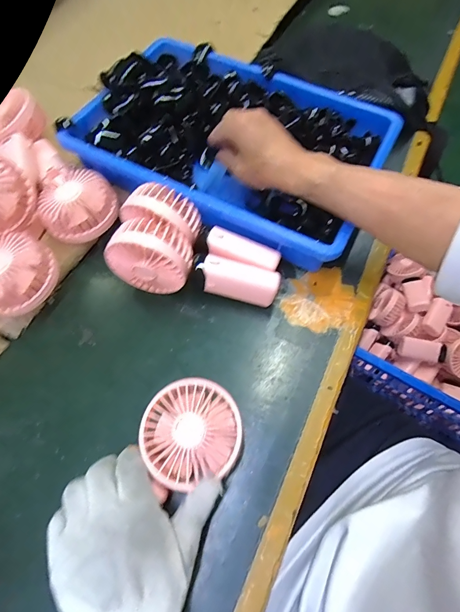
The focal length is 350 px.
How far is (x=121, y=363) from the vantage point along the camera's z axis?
377 millimetres

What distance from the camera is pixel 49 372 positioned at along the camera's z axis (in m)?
0.371

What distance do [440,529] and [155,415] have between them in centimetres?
26.7

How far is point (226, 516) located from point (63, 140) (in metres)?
0.449

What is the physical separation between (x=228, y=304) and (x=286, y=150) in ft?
0.571

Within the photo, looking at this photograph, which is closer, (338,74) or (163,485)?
(163,485)

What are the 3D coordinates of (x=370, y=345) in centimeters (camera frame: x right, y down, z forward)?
(31.5, 8.9, 78.2)

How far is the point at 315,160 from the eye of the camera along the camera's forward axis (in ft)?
1.159

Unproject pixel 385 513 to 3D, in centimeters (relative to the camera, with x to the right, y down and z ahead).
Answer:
(16.3, 21.8, 36.4)

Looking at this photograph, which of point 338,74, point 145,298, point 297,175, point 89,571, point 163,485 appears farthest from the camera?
point 338,74

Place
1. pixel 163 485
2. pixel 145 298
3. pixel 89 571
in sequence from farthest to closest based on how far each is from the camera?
pixel 145 298, pixel 163 485, pixel 89 571

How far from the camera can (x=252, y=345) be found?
14.89 inches

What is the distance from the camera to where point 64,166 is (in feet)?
1.454

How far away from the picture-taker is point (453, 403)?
64.5 cm

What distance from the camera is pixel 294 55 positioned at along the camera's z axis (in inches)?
19.73

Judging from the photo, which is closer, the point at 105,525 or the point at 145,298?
the point at 105,525

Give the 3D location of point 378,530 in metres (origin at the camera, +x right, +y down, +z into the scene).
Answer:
(0.151, 0.230, 0.355)

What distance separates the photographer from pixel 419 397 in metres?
0.727

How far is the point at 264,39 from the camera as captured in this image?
23.93 inches

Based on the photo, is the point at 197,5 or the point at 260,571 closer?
the point at 260,571

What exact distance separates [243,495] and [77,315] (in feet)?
0.871

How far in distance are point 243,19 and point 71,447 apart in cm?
74.2

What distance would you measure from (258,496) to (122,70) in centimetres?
51.2
